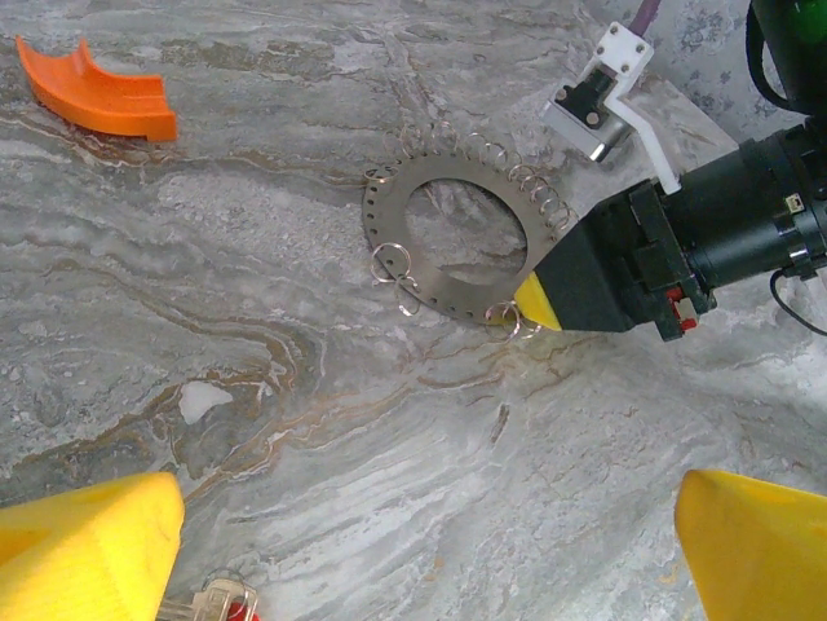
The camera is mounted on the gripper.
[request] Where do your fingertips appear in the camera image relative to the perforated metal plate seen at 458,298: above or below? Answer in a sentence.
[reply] The fingertips appear below the perforated metal plate seen at 458,298 in the camera image.
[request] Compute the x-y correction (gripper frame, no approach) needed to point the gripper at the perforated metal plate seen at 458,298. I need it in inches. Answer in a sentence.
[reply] Move the gripper 0.7 in right and 2.0 in down.
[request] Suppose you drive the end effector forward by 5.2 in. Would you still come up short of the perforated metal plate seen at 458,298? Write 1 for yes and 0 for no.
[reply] 1
